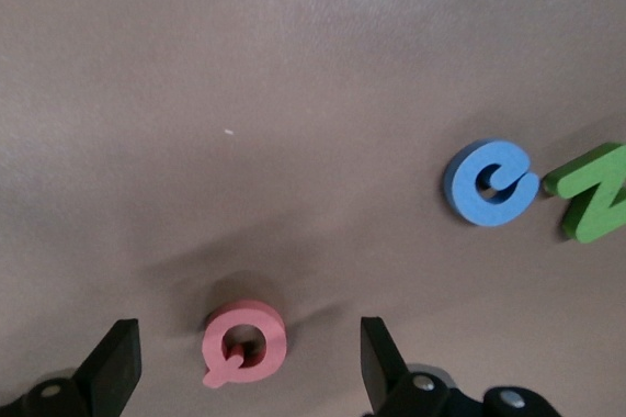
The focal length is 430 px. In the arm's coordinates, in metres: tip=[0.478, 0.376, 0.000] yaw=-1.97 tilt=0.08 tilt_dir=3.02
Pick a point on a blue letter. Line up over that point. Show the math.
Blue letter: at (490, 162)
Where the gripper would land: (249, 329)
Error right in the image ≈ 0.088 m
Error up in the image ≈ 0.064 m
Image right, in the arm's axes = (cos(yaw), sin(yaw)) = (cos(-1.97), sin(-1.97)) = (-0.389, -0.921)
Image up, in the arm's axes = (-sin(yaw), cos(yaw)) = (0.921, -0.389)
Move = error right × image right + error up × image up = 0.088 × (-0.389, -0.921) + 0.064 × (0.921, -0.389) = (0.025, -0.106) m
New position = tip + move = (0.478, 0.376) + (0.025, -0.106) = (0.503, 0.270) m
Length of the move = √(0.025² + (-0.106)²) = 0.109 m
Lined up already (within 0.02 m)? 0.109 ≥ 0.02, so no
